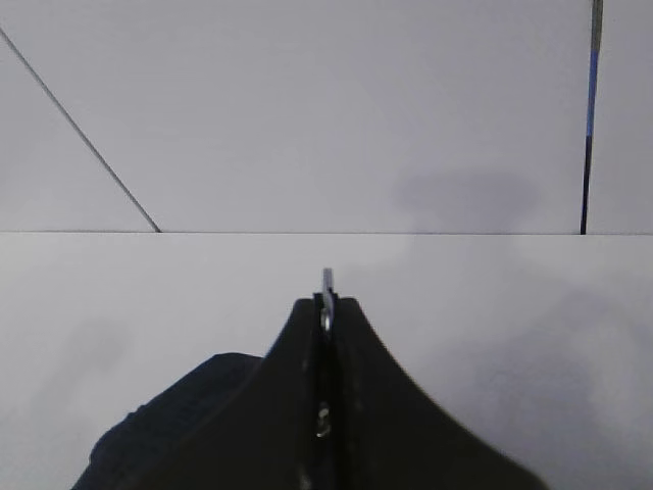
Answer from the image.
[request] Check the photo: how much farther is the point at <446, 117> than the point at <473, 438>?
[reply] 26.3 cm
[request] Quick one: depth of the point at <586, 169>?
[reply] 33.2 cm
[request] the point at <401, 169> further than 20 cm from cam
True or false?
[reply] true
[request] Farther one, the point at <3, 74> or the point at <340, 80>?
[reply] the point at <3, 74>
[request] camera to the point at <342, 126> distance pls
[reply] 35.9 cm
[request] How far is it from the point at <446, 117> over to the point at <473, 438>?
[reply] 28.7 cm
